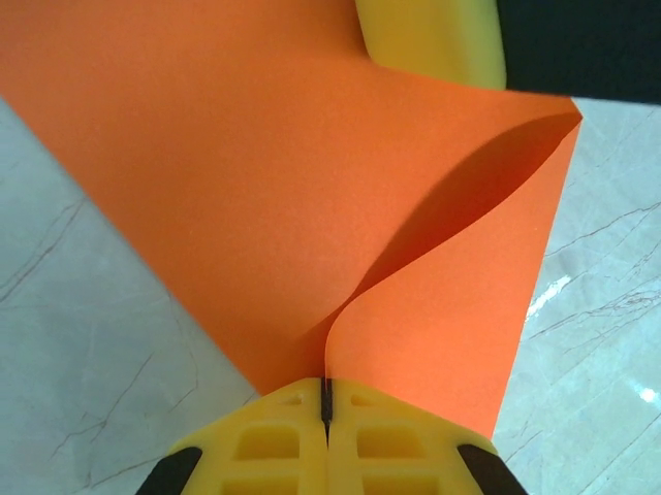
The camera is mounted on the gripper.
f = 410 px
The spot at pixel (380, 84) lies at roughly 0.083 metres from the camera.
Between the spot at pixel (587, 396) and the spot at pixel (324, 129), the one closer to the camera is the spot at pixel (324, 129).
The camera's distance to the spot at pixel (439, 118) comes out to 0.089 metres.
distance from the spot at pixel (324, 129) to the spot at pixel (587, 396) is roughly 0.121 metres
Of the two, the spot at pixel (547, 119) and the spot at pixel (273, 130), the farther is the spot at pixel (547, 119).
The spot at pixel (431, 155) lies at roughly 0.090 metres from the camera.
